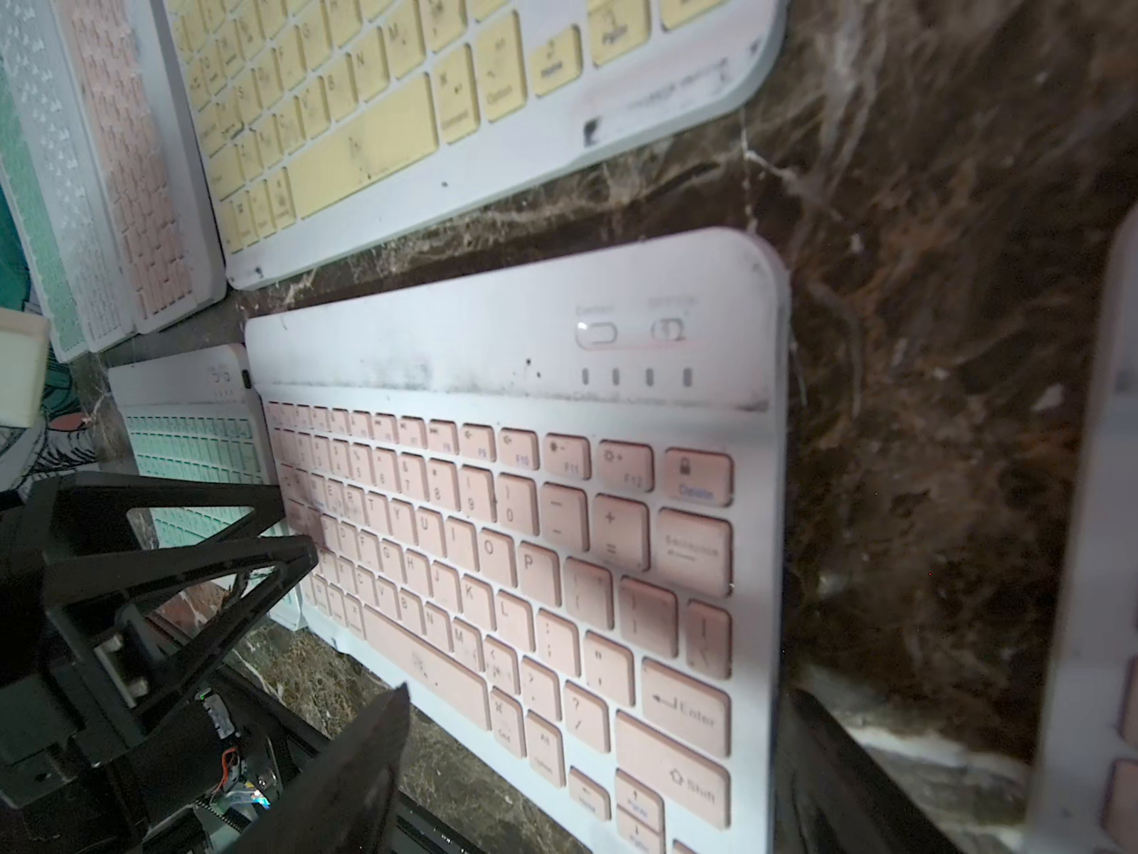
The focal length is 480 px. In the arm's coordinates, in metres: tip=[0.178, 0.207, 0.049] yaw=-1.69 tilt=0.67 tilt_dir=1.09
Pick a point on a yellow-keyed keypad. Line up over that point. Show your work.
Yellow-keyed keypad: pixel (556, 60)
Where the gripper would land: (645, 649)
Offset right in the image ≈ -0.032 m
Offset up in the image ≈ 0.123 m
Image right, in the arm's axes = (cos(yaw), sin(yaw)) = (cos(-1.69), sin(-1.69)) = (-0.119, -0.993)
Image up, in the arm's axes = (-sin(yaw), cos(yaw)) = (0.993, -0.119)
Move = offset right × image right + offset up × image up = -0.032 × (-0.119, -0.993) + 0.123 × (0.993, -0.119) = (0.126, 0.017) m
Target = tip + move = (0.178, 0.207) + (0.126, 0.017) = (0.304, 0.224) m
Length of the move = √(0.126² + 0.017²) = 0.127 m
Already lined up (within 0.02 m)? 0.127 ≥ 0.02, so no
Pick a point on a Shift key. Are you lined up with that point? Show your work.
Shift key: pixel (674, 769)
Where the gripper would land: (645, 649)
Offset right in the image ≈ 0.009 m
Offset up in the image ≈ -0.027 m
Image right, in the arm's axes = (cos(yaw), sin(yaw)) = (cos(-1.69), sin(-1.69)) = (-0.119, -0.993)
Image up, in the arm's axes = (-sin(yaw), cos(yaw)) = (0.993, -0.119)
Move = offset right × image right + offset up × image up = 0.009 × (-0.119, -0.993) + (-0.027) × (0.993, -0.119) = (-0.028, -0.006) m
Target = tip + move = (0.178, 0.207) + (-0.028, -0.006) = (0.150, 0.201) m
Length of the move = √((-0.028)² + (-0.006)²) = 0.029 m
Lined up (within 0.02 m)? 0.029 ≥ 0.02, so no
